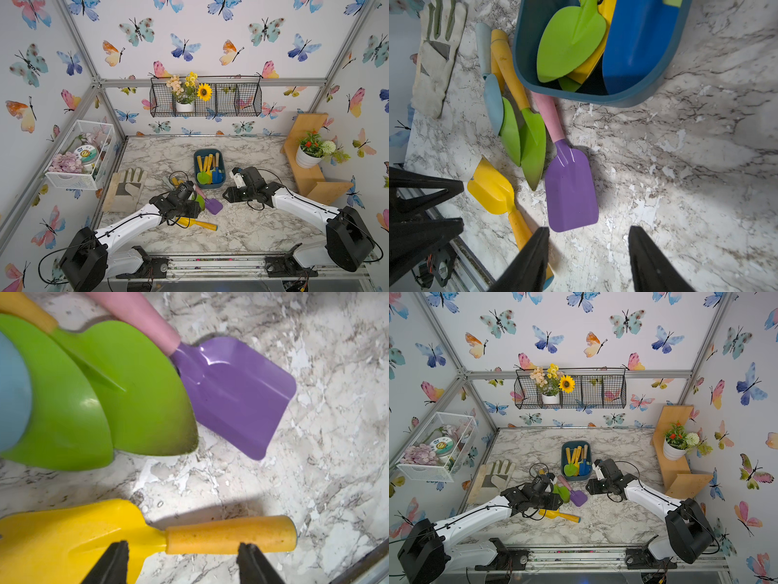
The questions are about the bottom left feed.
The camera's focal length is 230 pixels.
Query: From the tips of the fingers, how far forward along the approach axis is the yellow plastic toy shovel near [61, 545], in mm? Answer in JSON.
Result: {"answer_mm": 33}
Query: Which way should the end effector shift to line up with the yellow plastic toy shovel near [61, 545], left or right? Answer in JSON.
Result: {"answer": "left"}
